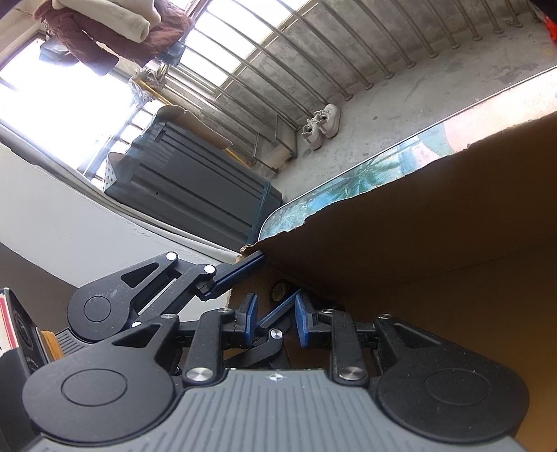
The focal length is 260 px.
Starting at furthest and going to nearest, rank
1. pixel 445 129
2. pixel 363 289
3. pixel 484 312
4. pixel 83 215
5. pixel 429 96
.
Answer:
pixel 429 96 → pixel 83 215 → pixel 445 129 → pixel 363 289 → pixel 484 312

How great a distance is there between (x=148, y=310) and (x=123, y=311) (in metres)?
0.015

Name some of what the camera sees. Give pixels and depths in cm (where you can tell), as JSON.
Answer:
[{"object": "brown cardboard box", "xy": [435, 243], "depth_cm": 13.6}, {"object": "red-and-white label", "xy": [9, 323]}, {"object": "small round yellow-and-black sticker", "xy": [279, 291], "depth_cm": 19.7}]

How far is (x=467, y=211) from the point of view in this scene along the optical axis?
0.108 metres

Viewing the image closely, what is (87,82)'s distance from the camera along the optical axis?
4.068ft

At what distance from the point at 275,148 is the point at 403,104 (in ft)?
2.649

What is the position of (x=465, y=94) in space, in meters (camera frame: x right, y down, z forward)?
(0.727, -0.556, 0.688)

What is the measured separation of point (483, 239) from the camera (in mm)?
121

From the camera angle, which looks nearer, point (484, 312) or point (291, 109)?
point (484, 312)

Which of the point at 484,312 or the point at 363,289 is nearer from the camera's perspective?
the point at 484,312

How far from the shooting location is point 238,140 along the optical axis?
1.792 m

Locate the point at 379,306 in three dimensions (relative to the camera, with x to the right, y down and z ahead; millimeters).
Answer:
(82, 54, 192)

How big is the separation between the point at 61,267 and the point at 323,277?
813 millimetres

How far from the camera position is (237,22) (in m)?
1.024

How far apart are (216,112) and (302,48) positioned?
78.5 centimetres

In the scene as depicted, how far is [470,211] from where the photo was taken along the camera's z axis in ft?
0.350

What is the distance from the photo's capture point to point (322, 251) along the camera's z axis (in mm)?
158

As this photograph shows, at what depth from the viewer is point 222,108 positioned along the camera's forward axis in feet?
5.377
